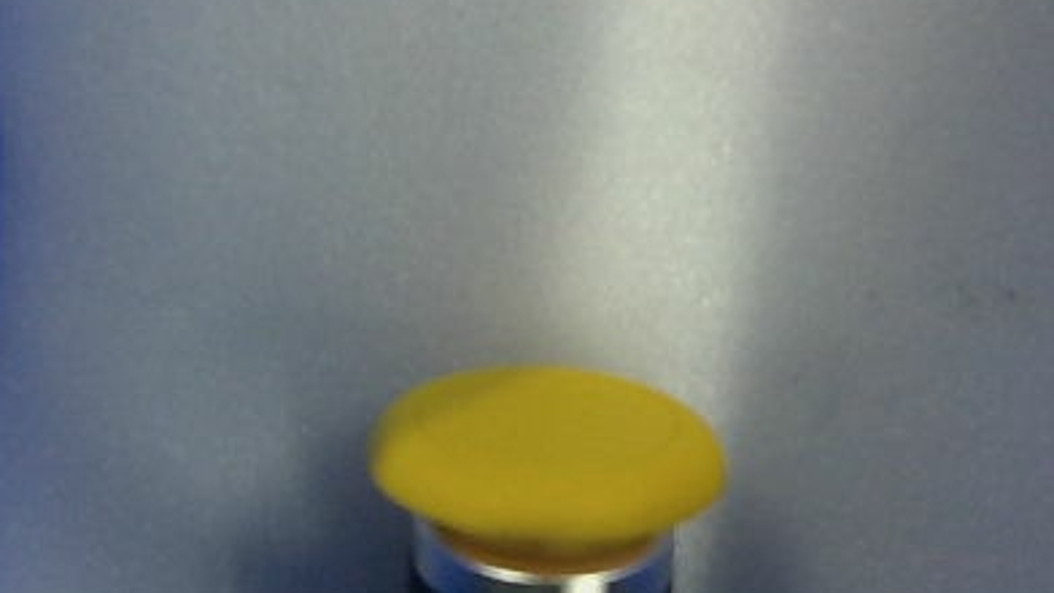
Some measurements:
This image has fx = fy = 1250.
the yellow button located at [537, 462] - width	3.9 cm
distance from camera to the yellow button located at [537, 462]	13.9 cm
